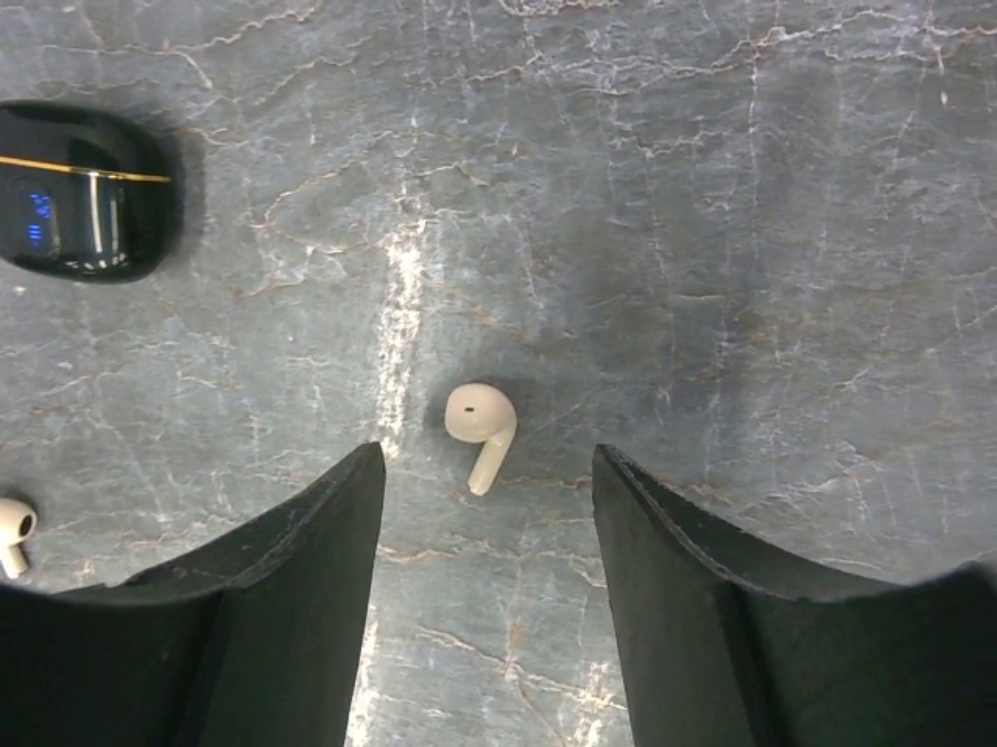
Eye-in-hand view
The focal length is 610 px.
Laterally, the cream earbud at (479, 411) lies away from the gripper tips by 2mm left.
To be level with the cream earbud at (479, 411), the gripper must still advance 11mm.
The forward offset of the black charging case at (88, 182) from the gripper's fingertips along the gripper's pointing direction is 52mm.
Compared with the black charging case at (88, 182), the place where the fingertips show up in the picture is lower.
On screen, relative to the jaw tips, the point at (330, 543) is lower.
